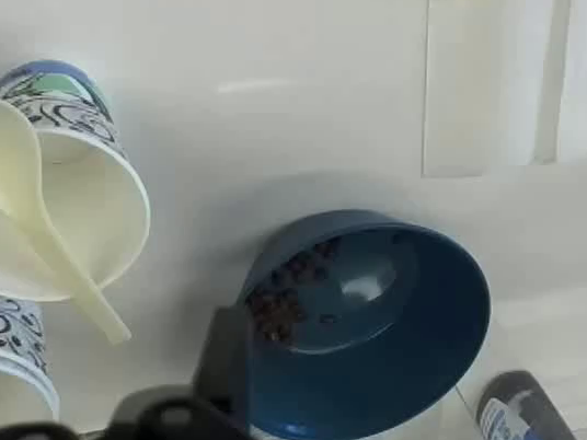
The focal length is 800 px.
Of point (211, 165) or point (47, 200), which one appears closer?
point (47, 200)

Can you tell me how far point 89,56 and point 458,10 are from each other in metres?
0.206

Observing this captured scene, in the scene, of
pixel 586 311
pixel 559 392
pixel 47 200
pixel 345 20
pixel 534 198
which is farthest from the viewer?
pixel 559 392

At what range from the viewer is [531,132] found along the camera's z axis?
516 mm

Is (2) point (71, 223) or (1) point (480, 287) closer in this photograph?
(2) point (71, 223)

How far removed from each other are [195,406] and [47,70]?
1.043ft

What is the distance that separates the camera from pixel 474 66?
0.479 meters

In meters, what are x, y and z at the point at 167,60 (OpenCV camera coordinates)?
(-0.068, -0.086, 0.438)

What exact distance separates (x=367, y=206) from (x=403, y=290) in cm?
7.6

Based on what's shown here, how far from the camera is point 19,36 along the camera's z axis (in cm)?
41.5

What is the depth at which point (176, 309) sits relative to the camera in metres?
0.531

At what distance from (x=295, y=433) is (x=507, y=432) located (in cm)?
18.1

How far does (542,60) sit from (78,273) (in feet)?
1.003

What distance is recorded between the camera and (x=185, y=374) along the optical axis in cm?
56.5

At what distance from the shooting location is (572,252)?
1.919 feet

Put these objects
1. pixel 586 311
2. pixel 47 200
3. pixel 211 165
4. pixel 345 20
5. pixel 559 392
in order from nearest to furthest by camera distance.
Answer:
pixel 47 200
pixel 345 20
pixel 211 165
pixel 586 311
pixel 559 392

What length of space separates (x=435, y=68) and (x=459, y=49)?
17 mm

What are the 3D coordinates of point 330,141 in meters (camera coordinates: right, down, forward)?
(0.022, -0.047, 0.486)

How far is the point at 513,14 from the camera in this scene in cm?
46.5

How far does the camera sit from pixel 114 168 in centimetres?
34.6

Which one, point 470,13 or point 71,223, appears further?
point 470,13

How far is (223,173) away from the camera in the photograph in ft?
1.585

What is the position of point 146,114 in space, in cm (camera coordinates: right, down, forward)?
(-8.2, -5.9, 45.2)
